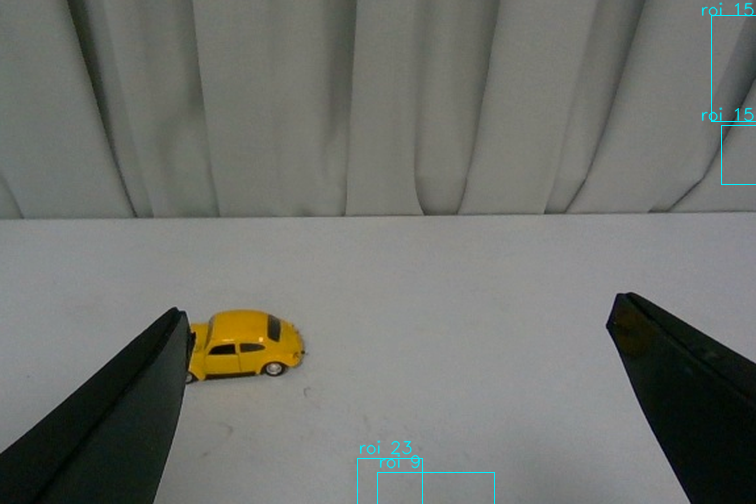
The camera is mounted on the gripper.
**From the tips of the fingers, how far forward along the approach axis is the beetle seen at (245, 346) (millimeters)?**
Around 211mm.

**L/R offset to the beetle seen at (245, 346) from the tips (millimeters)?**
Left: 78mm.

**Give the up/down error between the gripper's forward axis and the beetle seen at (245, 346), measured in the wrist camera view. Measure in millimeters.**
Down: 231mm.

